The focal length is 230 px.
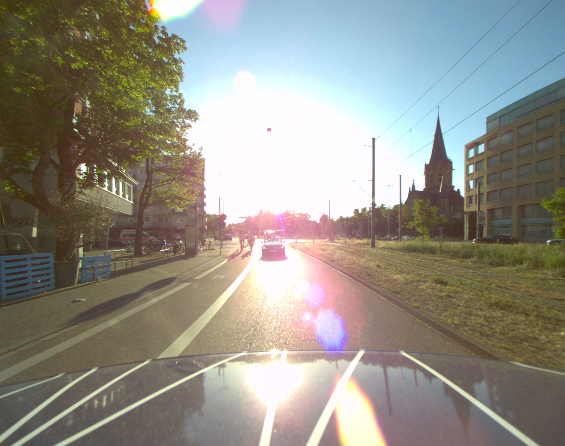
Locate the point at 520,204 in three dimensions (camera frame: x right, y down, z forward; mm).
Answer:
(42240, -3263, 40135)

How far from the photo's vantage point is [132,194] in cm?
2831

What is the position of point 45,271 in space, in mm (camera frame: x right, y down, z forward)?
(-6373, 1310, 6118)

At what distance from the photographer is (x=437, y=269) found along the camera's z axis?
9358mm

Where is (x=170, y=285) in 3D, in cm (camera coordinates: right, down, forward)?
(-395, 222, 791)

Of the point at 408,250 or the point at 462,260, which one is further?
the point at 408,250

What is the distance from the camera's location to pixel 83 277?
339 inches

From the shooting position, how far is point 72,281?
6623mm

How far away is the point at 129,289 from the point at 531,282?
12.7 m

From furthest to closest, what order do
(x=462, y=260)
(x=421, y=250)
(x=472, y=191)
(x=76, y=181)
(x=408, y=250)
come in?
(x=472, y=191) → (x=408, y=250) → (x=421, y=250) → (x=462, y=260) → (x=76, y=181)

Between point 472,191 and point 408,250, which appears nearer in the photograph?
point 408,250

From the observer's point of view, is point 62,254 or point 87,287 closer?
point 87,287

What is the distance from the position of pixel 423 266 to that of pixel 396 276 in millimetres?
3393

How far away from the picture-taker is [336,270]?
929cm

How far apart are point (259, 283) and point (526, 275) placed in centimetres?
941

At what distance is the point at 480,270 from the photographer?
9.13 metres

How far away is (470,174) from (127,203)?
214 ft

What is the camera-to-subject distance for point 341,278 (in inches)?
317

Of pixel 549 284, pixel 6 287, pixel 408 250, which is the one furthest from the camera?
pixel 408 250

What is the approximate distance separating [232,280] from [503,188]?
56.7m

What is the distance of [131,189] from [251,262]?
22.8m

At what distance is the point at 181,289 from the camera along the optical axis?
733 cm

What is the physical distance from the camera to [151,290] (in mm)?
7189
